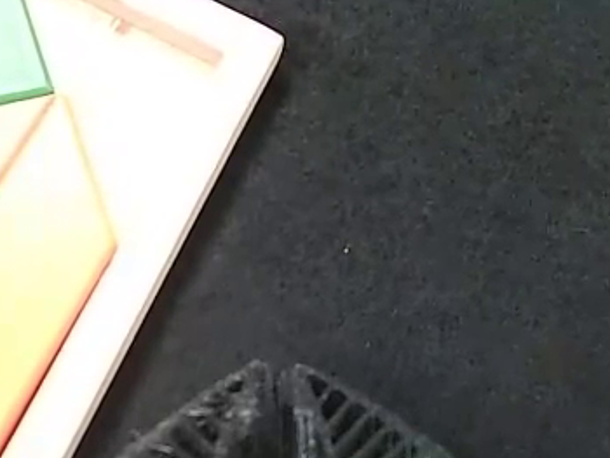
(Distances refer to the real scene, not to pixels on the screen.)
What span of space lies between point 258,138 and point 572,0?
0.312 ft

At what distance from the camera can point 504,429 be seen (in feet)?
0.537

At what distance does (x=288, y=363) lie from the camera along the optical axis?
0.161 metres

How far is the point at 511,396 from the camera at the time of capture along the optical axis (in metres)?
0.167

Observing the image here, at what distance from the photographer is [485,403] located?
16.5 cm

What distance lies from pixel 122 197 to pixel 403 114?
68 millimetres

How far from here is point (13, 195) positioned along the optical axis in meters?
0.158

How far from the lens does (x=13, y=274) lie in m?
0.151

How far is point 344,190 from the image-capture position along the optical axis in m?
0.178

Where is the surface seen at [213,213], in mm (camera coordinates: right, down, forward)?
(-20, -3, 171)

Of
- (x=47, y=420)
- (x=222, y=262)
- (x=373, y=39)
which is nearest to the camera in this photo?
(x=47, y=420)

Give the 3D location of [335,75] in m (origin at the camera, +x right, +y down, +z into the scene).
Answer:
(0.007, -0.036, 0.189)

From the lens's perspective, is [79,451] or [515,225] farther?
[515,225]

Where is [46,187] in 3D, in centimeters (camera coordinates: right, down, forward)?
(-5.1, -0.8, 15.9)

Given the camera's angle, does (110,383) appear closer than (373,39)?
Yes

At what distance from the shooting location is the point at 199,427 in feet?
0.380

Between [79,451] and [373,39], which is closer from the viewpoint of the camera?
[79,451]

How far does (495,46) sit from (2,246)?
0.125m

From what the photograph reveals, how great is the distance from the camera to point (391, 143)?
18.5 cm

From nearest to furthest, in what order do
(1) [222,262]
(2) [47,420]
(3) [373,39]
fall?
1. (2) [47,420]
2. (1) [222,262]
3. (3) [373,39]

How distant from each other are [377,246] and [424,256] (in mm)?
11

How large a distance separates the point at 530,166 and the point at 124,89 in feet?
0.312
